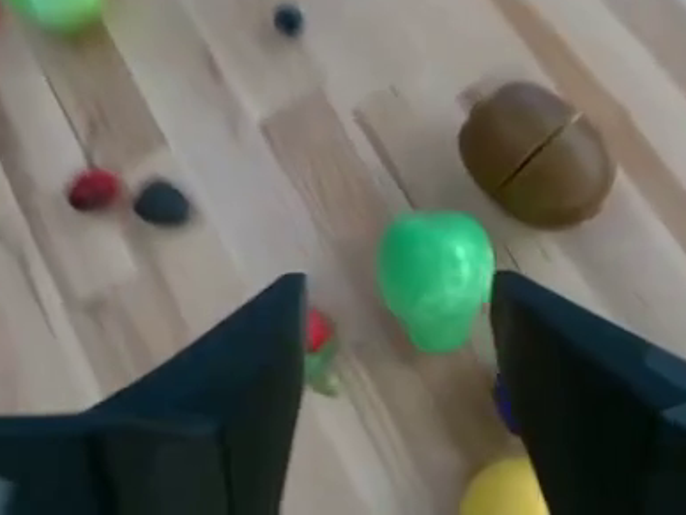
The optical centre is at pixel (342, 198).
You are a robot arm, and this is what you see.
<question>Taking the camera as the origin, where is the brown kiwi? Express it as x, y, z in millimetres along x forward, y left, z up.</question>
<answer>(225, -74, 14)</answer>
